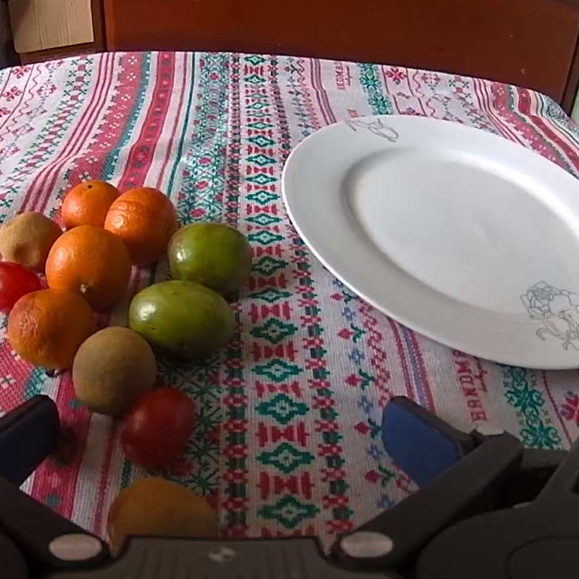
Would the white plate @ (450, 226) be cut away before the middle if you cropped the photo bit by bit from its left side? no
Would pulling the red tomato @ (158, 424) to the right bring it closer to the centre of the photo? yes
